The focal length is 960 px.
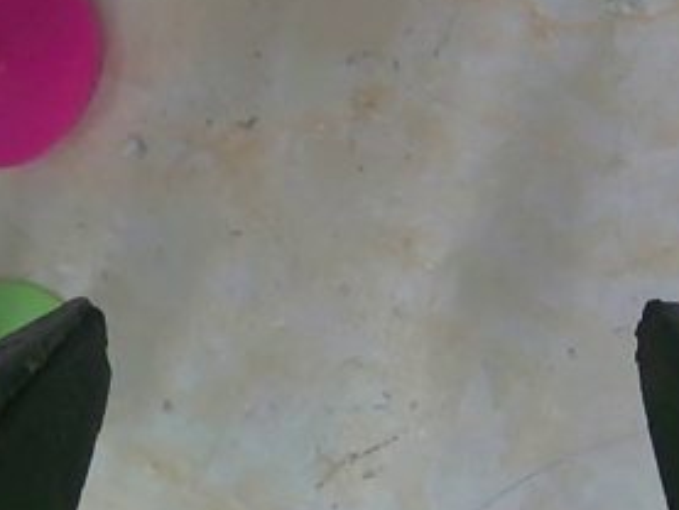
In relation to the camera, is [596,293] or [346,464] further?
[346,464]

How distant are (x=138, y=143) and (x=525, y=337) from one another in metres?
0.148

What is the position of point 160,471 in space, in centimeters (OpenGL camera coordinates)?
(-6.1, -7.5, -34.3)

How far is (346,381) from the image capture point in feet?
1.061

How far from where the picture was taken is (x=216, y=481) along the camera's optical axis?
0.338m

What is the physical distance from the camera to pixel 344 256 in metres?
0.321

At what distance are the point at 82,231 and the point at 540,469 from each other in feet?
0.580

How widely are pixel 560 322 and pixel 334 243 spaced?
0.078 m

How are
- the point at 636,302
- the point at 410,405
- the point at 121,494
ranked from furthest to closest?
the point at 121,494 → the point at 410,405 → the point at 636,302

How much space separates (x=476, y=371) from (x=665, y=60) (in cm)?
11.5

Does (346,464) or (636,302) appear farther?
(346,464)

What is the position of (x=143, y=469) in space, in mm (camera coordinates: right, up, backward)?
(-68, -74, -345)

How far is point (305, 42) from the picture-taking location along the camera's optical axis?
1.051 feet

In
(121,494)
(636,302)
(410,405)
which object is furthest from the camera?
(121,494)

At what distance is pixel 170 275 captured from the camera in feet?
1.109

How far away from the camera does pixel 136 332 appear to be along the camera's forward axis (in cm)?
34.2

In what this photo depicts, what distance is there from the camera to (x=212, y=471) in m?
0.338

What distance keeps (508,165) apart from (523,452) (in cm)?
9.2

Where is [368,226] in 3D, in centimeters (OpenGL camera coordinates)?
(1.0, 1.0, -31.8)

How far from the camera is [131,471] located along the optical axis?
0.346 meters

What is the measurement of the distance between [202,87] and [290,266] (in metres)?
0.069

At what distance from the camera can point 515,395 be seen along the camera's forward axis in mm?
309

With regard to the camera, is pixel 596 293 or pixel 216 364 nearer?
pixel 596 293
